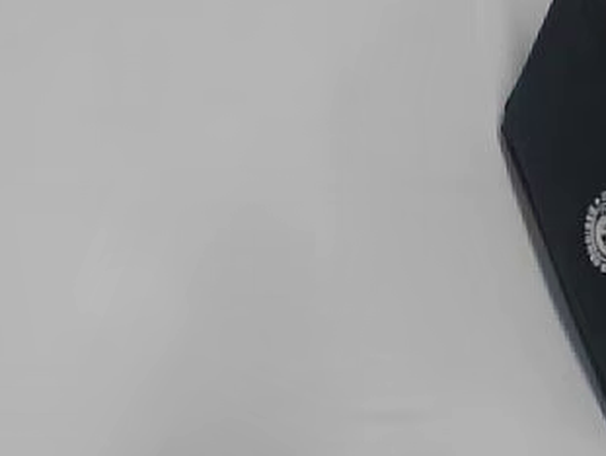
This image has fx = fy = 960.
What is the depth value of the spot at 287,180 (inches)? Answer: Somewhere near 17.2 inches.
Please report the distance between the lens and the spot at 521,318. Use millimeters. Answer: 375 millimeters or so.
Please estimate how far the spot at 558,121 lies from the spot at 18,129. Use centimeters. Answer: approx 25.2 centimeters
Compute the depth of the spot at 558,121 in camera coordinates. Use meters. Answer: The camera is 0.391 meters from the spot at 558,121.
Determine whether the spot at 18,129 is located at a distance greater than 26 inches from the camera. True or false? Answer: False.
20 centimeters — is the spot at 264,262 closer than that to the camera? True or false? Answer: False.
